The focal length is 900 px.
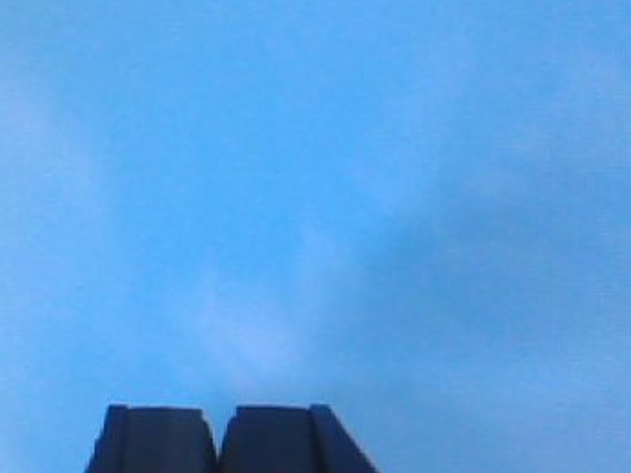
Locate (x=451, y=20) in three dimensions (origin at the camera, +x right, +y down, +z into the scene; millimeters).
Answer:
(26, -42, 179)

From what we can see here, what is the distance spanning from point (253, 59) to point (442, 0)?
39 mm

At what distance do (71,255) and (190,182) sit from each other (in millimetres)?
31

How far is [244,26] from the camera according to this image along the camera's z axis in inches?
7.26

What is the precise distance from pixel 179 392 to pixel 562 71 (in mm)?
101

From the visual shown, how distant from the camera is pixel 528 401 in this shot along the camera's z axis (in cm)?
18.7

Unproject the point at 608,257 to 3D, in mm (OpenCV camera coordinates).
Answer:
(56, 4, 181)

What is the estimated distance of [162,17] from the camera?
0.614ft

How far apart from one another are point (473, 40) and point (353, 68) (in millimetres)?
23

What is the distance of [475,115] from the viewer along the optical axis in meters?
0.180

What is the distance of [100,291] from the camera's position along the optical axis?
0.193 meters

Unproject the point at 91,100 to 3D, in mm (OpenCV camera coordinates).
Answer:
(-48, -29, 190)

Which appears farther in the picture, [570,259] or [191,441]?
[570,259]

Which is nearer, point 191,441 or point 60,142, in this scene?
point 191,441

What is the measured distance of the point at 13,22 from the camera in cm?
19.0

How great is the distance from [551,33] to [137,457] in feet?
0.398

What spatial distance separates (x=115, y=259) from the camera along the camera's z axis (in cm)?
19.2

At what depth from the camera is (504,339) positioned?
0.610 ft

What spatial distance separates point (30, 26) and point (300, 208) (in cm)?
7.1

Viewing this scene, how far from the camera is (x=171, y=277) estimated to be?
7.50 inches
